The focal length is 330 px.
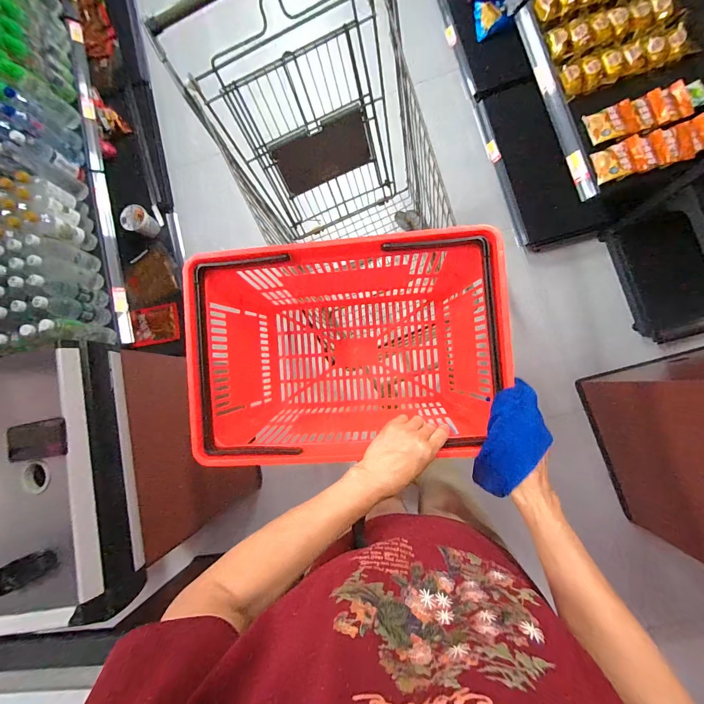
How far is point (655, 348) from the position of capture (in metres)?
1.143

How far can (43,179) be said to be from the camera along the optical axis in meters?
1.035

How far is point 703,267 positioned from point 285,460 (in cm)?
128.6

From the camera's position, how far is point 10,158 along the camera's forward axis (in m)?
0.967

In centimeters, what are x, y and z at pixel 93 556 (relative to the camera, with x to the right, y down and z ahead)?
(-50.7, 40.0, 64.7)

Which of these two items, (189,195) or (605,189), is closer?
(605,189)

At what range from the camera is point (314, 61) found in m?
0.720

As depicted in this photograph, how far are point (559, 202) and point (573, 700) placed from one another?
143.7 cm

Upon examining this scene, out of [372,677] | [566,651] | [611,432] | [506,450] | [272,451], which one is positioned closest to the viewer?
[372,677]

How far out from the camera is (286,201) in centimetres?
96.6

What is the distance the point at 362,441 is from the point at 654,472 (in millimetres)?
1034

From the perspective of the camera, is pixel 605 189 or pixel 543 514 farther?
pixel 605 189

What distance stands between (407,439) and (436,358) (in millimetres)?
299

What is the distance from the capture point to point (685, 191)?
936mm

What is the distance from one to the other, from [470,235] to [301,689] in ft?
1.666

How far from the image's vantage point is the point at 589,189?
0.937 metres

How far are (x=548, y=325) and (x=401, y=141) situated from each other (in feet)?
2.932

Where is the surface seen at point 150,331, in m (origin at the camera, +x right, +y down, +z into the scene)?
(-0.902, -0.092, 1.476)

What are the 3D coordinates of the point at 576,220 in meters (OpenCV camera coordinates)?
(0.828, -0.487, 1.219)

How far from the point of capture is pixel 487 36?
122.7cm

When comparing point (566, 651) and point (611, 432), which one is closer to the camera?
point (566, 651)

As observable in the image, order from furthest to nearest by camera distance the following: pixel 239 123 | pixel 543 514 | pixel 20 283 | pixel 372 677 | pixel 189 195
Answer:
pixel 189 195
pixel 20 283
pixel 239 123
pixel 543 514
pixel 372 677

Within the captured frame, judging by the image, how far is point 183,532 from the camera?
3.376 feet
